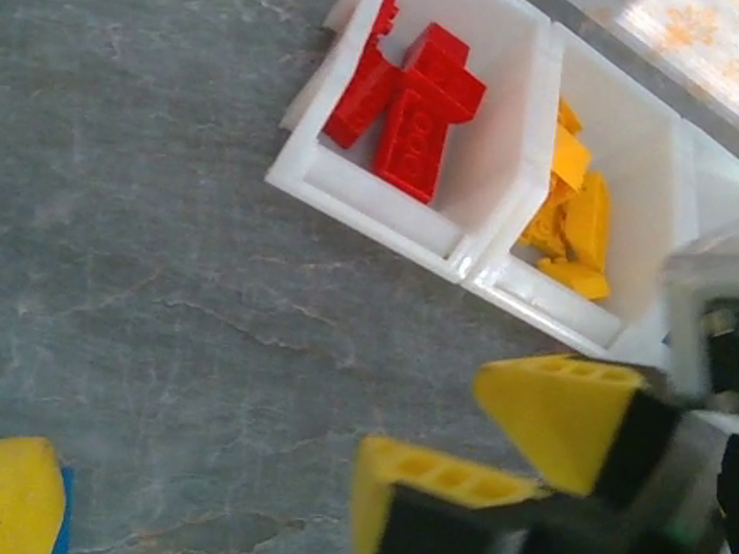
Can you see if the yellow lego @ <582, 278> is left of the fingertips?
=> No
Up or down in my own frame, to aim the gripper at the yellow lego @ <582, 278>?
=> down
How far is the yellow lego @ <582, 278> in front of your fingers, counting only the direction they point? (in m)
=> 0.291
